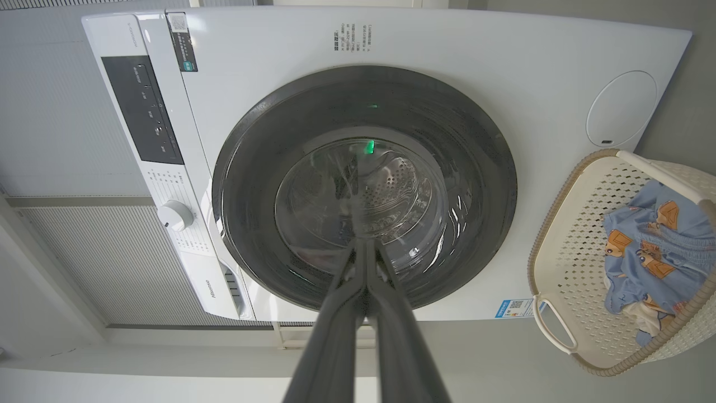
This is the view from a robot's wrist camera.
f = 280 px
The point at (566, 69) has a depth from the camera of 35.3 centimetres.
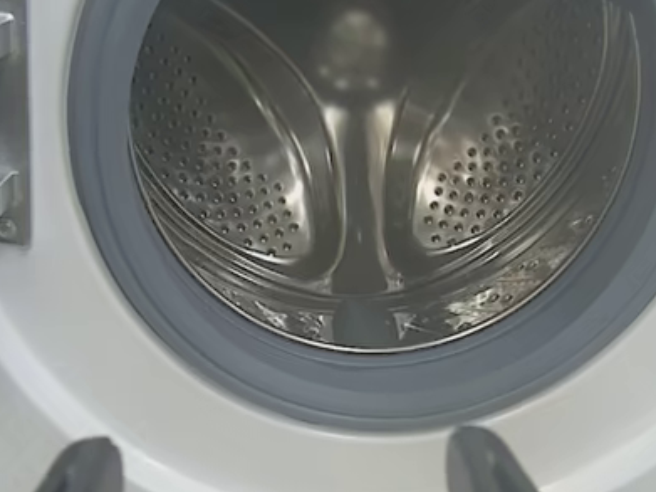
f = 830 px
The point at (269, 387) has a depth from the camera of 48.1 centimetres.
